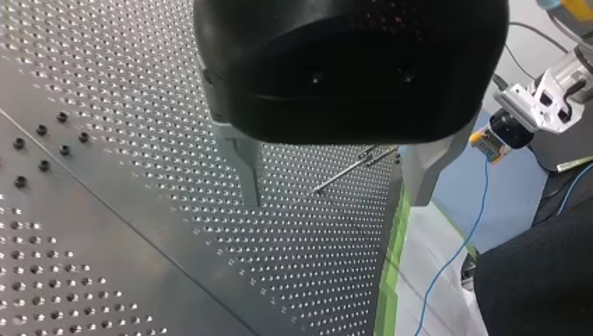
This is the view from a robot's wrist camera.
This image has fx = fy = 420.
farther from viewpoint the surface at (136, 214) vs the surface at (308, 161) ... The surface at (308, 161).
the surface at (388, 171) depth from viewpoint ... 104 centimeters.
the surface at (444, 191) compared to the surface at (315, 275), nearer ... The surface at (315, 275).
depth reading for the surface at (311, 214) ... 72 centimeters.
the surface at (355, 179) depth from viewpoint ... 89 centimeters.
the surface at (388, 171) ↔ the surface at (444, 191) distance ... 37 centimeters.
Distance (the surface at (355, 179), the surface at (311, 214)) ... 21 centimeters.
